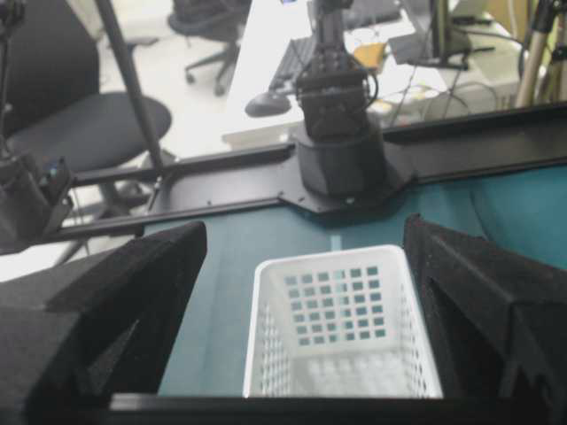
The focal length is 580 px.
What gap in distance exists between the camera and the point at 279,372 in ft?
1.710

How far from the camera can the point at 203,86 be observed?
288.4cm

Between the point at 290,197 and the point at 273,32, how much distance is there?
0.884 meters

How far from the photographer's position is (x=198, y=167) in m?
0.961

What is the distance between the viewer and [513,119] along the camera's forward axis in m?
0.897

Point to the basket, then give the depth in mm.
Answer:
(337, 305), 560 mm

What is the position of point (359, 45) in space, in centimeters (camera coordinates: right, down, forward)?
(18.6, -41.3, 135.7)

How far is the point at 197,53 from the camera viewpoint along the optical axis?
3.258 metres

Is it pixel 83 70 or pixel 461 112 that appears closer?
pixel 461 112

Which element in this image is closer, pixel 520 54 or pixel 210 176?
pixel 210 176

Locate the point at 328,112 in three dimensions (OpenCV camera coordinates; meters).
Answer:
(0.063, -0.142, 0.759)

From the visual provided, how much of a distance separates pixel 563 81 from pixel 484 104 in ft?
0.457

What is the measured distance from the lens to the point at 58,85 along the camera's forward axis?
1.917 m

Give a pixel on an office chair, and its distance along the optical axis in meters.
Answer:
[81,116], 1.879 meters

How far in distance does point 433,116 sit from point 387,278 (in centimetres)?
65.2

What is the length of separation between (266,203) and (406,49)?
652mm

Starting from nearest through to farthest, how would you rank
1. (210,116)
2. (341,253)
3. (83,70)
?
(341,253)
(83,70)
(210,116)

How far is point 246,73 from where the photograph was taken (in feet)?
4.416

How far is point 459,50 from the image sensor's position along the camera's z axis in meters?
1.218
